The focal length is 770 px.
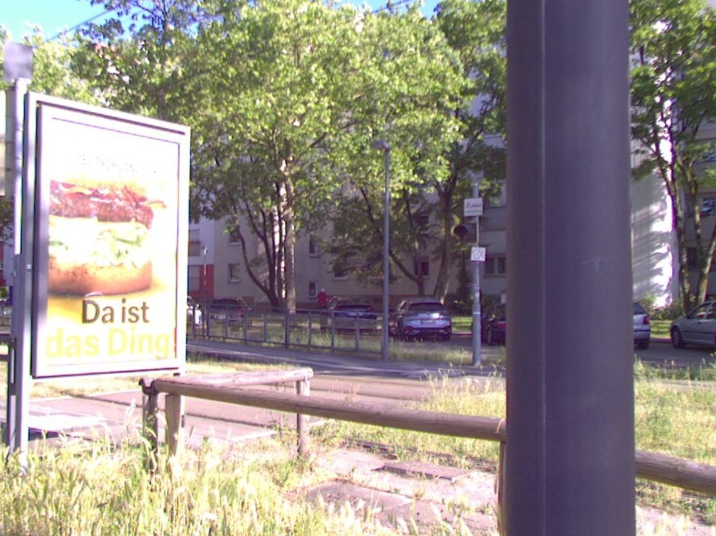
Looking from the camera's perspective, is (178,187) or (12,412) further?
(12,412)

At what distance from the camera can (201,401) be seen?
10100 millimetres

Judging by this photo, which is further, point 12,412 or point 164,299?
point 12,412

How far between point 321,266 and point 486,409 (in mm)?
44922

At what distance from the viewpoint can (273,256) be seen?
1779 inches

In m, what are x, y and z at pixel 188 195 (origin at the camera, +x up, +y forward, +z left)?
(0.58, 6.27, 1.41)

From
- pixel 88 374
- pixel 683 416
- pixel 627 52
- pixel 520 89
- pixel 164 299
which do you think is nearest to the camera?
pixel 627 52

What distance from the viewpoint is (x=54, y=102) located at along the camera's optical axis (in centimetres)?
536

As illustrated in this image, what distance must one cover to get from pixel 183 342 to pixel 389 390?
6188 millimetres

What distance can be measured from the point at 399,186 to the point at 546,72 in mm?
30260

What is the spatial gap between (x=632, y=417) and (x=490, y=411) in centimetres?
159

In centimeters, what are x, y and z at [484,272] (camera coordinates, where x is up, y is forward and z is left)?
(-30, 4756, -753)

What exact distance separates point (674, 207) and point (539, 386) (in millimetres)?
23658

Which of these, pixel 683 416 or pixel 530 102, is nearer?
pixel 530 102

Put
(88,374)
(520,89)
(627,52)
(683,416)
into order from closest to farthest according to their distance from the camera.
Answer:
(627,52) < (520,89) < (88,374) < (683,416)

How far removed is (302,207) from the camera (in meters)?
36.4

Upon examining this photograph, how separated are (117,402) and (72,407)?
73 cm

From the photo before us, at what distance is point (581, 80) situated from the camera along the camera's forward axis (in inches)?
78.8

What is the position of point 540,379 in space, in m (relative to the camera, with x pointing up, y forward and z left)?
(-1.68, 12.18, -2.78)

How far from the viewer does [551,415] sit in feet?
28.5

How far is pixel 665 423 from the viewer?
799cm

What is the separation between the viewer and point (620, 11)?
200cm

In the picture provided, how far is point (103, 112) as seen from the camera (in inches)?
222
